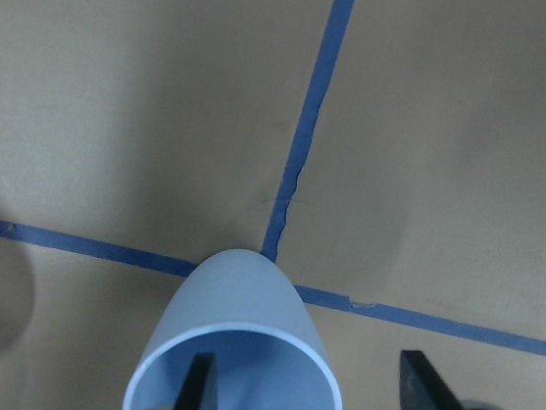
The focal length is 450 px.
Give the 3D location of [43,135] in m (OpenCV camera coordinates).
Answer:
(-0.116, -0.035, 0.231)

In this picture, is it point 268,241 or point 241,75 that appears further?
point 268,241

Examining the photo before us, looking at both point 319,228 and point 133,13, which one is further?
point 319,228

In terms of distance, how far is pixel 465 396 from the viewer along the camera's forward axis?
290 mm

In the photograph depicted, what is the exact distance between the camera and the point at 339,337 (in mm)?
273

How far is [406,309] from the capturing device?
0.887 ft

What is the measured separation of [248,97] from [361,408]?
0.204m

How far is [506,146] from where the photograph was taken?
24.7 centimetres

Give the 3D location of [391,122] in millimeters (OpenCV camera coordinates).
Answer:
(62, -43, 240)

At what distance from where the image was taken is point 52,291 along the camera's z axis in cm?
25.3

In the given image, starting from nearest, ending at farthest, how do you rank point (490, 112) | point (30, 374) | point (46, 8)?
point (46, 8), point (490, 112), point (30, 374)

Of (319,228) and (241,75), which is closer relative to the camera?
(241,75)

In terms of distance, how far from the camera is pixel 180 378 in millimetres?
203

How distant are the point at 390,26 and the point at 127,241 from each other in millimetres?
177

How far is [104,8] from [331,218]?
0.509 feet

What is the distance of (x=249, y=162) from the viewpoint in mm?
241

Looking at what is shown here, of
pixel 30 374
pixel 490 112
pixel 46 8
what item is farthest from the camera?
pixel 30 374

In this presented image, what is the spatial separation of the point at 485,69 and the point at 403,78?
4.3 cm

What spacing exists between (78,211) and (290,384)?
0.464 ft

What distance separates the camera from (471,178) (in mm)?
251

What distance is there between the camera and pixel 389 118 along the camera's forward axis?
239 mm

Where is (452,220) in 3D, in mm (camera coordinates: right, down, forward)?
(101, 9, 257)

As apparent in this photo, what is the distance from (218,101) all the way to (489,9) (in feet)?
0.468
